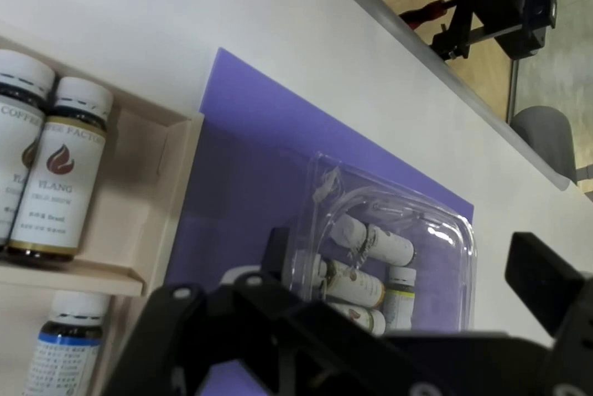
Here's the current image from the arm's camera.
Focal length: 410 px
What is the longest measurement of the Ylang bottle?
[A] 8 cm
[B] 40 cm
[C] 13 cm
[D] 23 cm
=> A
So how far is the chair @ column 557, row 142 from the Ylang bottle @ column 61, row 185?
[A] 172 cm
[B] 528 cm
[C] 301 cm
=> A
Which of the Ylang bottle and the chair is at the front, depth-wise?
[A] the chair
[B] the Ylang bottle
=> B
